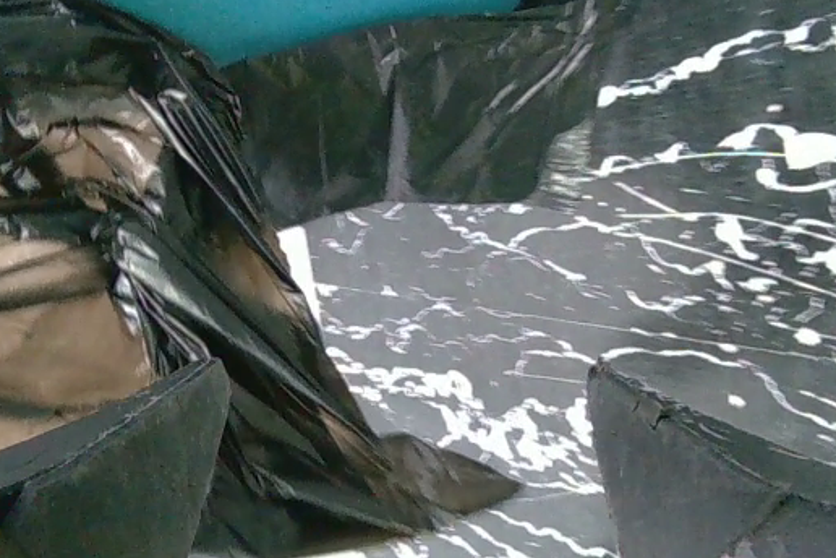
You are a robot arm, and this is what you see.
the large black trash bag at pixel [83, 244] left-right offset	10.3 cm left
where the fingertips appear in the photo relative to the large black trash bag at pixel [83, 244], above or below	below
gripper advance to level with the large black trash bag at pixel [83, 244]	5.8 cm
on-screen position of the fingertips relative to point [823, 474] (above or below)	above
